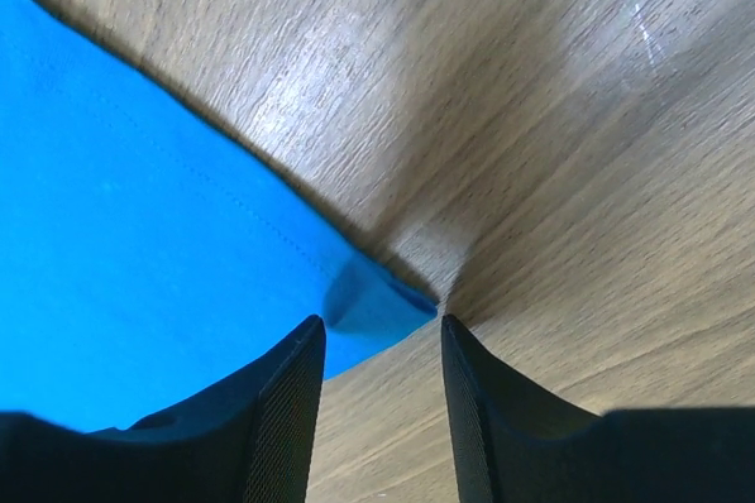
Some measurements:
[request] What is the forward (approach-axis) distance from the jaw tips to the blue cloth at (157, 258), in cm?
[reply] 2.1 cm ahead.
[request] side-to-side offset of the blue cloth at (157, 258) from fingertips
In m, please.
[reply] About 0.071 m to the left, I think.
